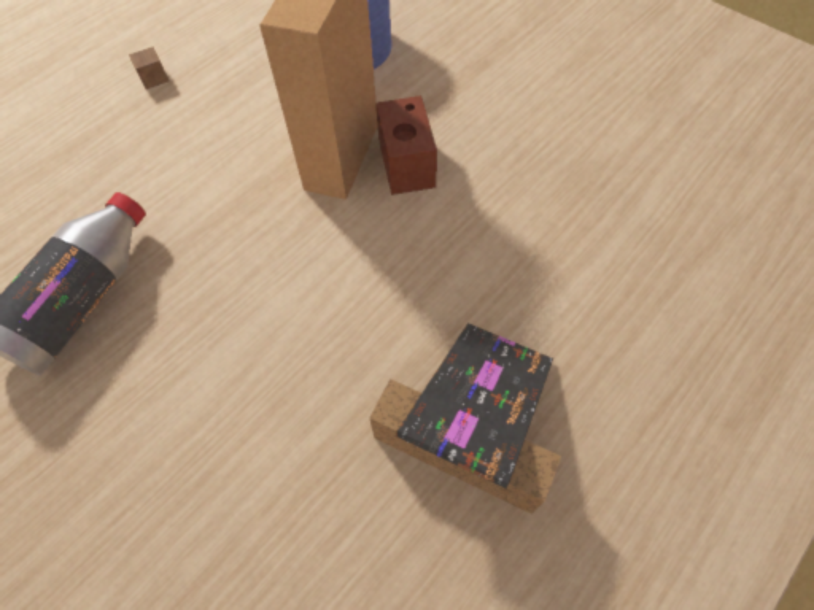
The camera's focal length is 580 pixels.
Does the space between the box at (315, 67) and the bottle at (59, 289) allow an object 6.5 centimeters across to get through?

Yes.

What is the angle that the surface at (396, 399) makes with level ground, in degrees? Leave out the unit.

0

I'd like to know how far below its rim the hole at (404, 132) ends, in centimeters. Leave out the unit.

0.9

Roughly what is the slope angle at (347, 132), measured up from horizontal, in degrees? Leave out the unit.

90

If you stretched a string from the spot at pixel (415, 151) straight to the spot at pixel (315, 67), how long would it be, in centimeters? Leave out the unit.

11.8

